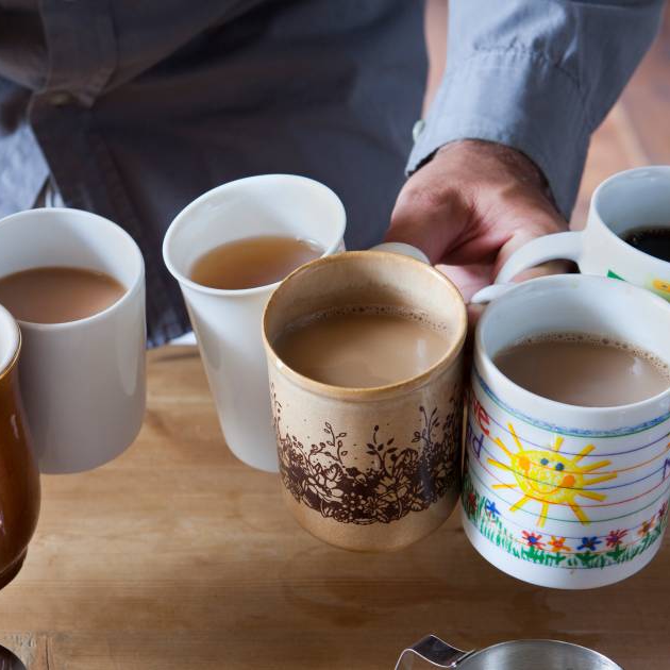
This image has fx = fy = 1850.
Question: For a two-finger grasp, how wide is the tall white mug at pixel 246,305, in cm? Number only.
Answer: 7.2

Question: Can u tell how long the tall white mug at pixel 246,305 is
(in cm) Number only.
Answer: 11.8

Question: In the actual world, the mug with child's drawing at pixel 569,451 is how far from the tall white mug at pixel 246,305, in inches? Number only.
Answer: 5.5

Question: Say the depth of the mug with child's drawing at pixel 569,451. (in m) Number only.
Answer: 0.663

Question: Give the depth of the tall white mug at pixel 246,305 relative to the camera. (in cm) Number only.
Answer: 72.3

